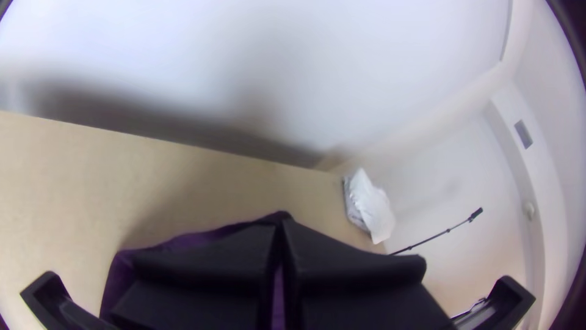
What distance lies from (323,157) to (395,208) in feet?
3.859

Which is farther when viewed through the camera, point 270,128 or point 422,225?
point 422,225

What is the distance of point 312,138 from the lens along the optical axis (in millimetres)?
881

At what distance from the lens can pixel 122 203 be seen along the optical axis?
209 mm

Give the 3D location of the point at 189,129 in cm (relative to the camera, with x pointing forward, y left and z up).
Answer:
(58.9, 26.7, 11.9)

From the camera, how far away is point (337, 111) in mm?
742

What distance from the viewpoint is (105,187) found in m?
0.198

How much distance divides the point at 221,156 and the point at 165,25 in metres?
0.287

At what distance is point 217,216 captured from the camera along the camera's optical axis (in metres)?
0.313

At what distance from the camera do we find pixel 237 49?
0.400 metres

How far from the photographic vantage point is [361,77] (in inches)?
23.38

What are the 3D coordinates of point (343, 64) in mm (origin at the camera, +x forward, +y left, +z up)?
(523, -184, 296)

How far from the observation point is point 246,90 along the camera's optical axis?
0.523 metres

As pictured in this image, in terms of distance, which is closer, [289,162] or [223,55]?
[223,55]

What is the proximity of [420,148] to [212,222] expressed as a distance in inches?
73.80

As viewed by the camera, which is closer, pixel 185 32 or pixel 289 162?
pixel 185 32

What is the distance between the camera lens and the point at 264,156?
2.952ft

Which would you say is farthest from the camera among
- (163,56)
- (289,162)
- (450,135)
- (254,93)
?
(450,135)

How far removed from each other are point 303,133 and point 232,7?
572 mm

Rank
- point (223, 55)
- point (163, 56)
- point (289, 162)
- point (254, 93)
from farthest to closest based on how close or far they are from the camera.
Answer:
point (289, 162), point (254, 93), point (223, 55), point (163, 56)

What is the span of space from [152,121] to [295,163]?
0.728m

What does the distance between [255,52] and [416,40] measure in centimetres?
50.9

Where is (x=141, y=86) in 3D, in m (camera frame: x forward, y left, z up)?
(0.388, 0.317, 0.193)
